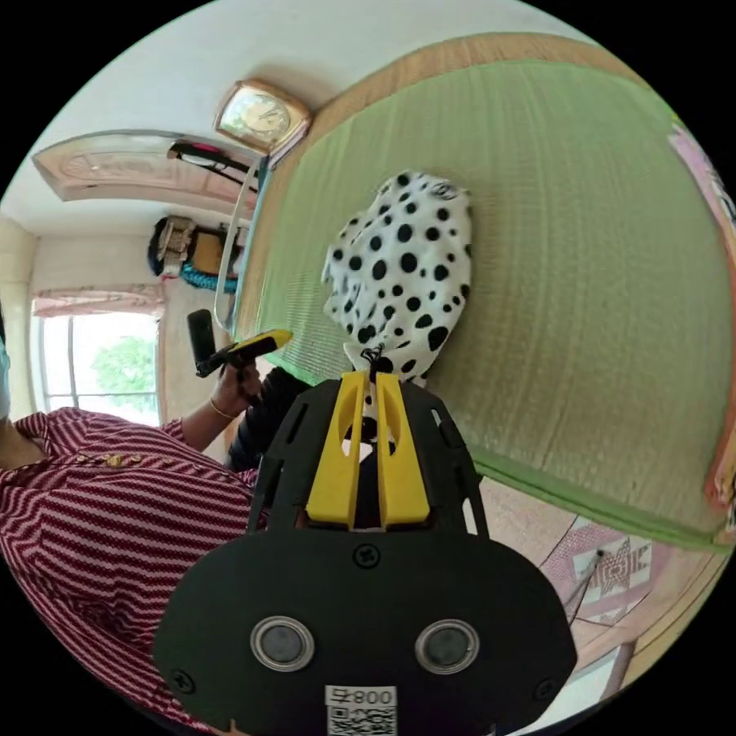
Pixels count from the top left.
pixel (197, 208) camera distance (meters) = 1.3
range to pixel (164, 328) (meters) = 2.1
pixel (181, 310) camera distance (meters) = 2.2
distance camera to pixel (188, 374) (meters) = 2.4
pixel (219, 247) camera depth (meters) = 1.8
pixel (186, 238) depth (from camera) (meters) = 1.5
